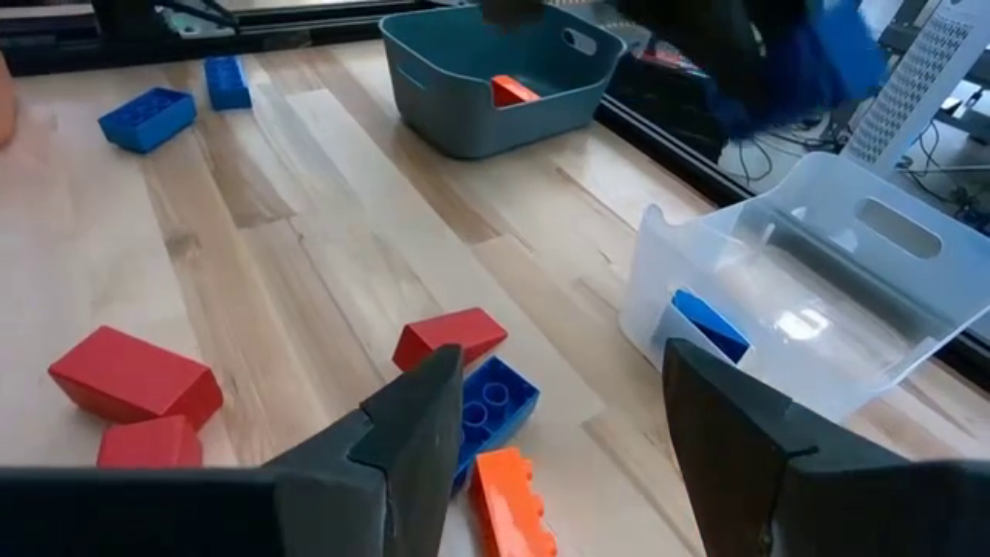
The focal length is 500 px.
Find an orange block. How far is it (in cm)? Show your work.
Position in the image: (506, 503)
Opposite edges: (478, 513), (539, 499)
Span in the image = √((539 - 478)² + (513 - 499)²) = 63 px
Physical span ≈ 2.5 cm
Depth = focal length · physical span / span in the image = 500 · 2.5 / 63 = 19.8 cm
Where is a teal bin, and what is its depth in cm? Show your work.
Position in the image: (449, 51)
Opposite edges: (394, 92), (618, 61)
Span in the image = √((618 - 394)² + (92 - 61)²) = 226 px
Physical span ≈ 21.1 cm
Depth = focal length · physical span / span in the image = 500 · 21.1 / 226 = 46.7 cm
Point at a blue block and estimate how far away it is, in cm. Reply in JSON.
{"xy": [225, 75], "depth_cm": 45.3}
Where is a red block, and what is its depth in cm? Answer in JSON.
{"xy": [129, 381], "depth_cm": 21.9}
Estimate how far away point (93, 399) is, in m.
0.224
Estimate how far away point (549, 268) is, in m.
0.352
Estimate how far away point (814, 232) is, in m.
0.371
